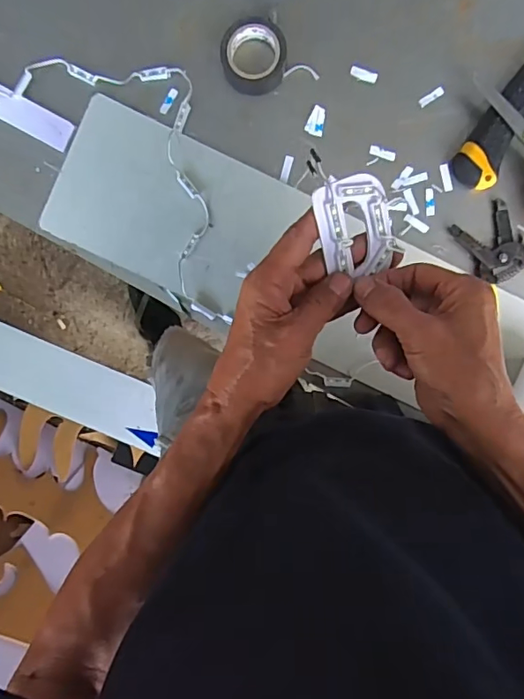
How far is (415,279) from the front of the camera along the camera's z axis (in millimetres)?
353

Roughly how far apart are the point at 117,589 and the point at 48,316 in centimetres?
107.2

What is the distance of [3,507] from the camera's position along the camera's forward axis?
1.041 m

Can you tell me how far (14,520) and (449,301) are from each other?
1016 mm

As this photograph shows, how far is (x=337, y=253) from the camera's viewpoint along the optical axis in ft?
1.164

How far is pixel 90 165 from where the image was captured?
49.0 cm

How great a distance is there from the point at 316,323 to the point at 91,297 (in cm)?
103.9

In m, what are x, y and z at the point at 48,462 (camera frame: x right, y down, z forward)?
(-0.491, 0.258, 1.172)

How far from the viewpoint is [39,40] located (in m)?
0.485

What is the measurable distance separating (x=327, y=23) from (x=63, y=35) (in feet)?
0.827

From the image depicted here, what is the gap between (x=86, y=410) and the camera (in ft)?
4.094

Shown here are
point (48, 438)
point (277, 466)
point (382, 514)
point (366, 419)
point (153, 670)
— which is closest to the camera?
point (153, 670)

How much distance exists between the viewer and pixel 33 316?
50.45 inches

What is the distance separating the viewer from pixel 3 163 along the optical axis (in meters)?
0.501

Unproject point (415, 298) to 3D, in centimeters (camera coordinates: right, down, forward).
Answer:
(11.0, -3.6, 36.6)

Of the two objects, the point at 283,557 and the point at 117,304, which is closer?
the point at 283,557

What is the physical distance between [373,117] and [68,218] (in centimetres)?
30.8

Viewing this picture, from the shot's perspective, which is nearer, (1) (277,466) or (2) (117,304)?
(1) (277,466)

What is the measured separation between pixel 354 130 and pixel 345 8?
11.4 cm

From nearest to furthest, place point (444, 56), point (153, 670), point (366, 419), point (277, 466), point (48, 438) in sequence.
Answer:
point (153, 670), point (277, 466), point (366, 419), point (444, 56), point (48, 438)

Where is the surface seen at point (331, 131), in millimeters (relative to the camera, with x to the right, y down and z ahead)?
(66, -207, 487)

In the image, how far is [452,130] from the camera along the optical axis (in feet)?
1.588

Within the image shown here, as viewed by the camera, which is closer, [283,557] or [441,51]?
[283,557]
